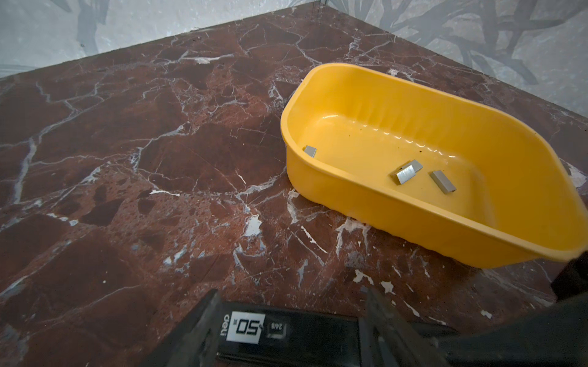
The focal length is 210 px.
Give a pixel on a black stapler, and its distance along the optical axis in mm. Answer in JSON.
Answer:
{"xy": [286, 330], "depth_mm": 117}

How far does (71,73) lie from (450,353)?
1.539ft

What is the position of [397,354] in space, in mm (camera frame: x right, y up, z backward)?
(33, -51, -65)

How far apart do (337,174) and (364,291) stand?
9.5cm

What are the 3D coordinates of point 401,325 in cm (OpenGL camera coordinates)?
(3.7, -4.5, -7.0)

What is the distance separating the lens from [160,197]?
0.195 meters

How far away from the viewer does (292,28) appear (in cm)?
45.9

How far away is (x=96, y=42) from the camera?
1.104ft

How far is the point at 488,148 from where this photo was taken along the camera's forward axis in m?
0.228

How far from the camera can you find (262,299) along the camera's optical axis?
6.17 inches

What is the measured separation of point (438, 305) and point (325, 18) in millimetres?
592

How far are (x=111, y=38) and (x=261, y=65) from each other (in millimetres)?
256

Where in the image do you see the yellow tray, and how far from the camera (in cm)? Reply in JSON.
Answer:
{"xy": [366, 197], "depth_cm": 15.7}

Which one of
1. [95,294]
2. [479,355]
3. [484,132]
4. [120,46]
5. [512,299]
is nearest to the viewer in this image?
[479,355]

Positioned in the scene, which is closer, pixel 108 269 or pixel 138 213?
pixel 108 269

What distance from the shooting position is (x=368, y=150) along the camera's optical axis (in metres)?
0.257

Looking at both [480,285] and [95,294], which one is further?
[480,285]

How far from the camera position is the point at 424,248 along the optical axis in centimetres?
19.5

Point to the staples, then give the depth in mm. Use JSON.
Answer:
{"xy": [408, 171], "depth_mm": 232}

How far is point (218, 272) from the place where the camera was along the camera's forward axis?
0.163 metres
